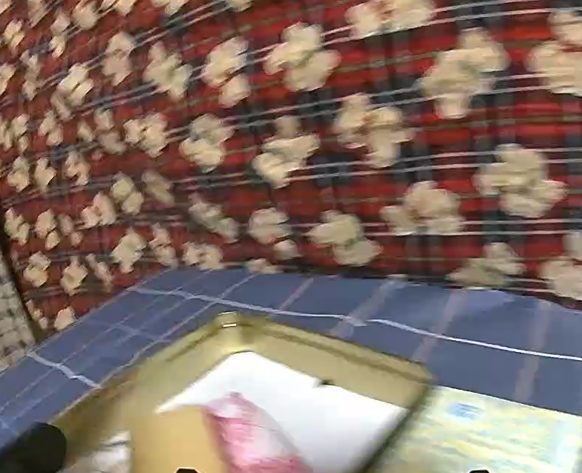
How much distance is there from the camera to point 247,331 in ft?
1.219

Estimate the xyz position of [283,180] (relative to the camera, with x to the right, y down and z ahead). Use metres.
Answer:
(-0.008, -0.062, 0.507)

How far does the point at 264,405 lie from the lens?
1.035ft

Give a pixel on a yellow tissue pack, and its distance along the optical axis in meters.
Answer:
(501, 438), 0.182 meters

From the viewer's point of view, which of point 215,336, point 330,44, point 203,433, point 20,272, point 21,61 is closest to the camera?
point 203,433

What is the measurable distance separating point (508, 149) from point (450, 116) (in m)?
0.058

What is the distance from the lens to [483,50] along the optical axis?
1.143 ft

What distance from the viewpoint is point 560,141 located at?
34.4 centimetres

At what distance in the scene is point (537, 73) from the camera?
13.10 inches

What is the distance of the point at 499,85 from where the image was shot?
35.4cm

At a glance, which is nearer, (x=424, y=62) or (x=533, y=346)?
(x=533, y=346)

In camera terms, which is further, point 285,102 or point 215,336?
point 285,102

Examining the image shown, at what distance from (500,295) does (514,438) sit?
10.42 inches

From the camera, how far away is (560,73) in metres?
0.323

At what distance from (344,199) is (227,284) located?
19.5cm

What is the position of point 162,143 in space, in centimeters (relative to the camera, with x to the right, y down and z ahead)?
(-16.7, -12.8, 58.0)

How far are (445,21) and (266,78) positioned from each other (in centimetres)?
19.1

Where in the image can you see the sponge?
(170, 462)

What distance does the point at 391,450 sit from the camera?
19.4cm
